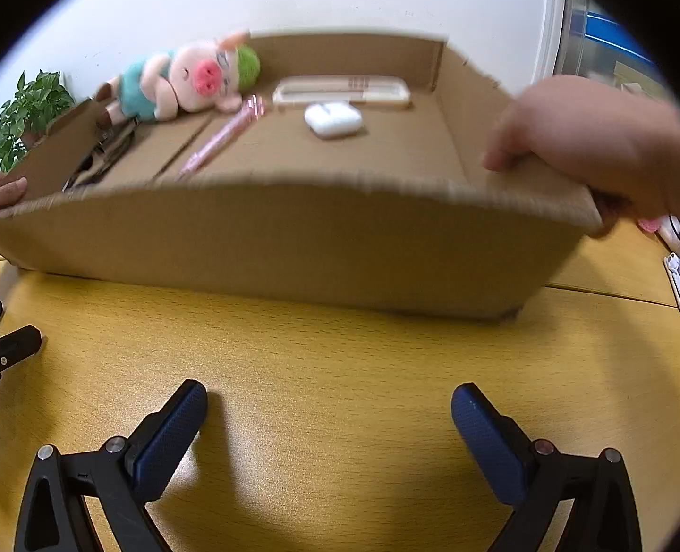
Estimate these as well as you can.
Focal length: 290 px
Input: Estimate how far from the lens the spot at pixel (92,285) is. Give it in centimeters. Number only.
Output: 14.0
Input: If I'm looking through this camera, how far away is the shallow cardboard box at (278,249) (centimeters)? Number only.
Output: 9.3
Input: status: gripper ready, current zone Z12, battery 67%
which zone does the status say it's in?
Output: it says the current zone is Z12.
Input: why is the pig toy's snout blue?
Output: the pig toy's snout isn't blue, it's a bright pink.
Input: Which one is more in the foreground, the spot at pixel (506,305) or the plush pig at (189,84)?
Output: spot at pixel (506,305)
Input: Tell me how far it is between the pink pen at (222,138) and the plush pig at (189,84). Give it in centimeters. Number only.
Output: 11.4
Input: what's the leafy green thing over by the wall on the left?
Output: it's a plant with green leaves.
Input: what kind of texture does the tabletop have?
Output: it has a fine wood grain look with a bit of shine.
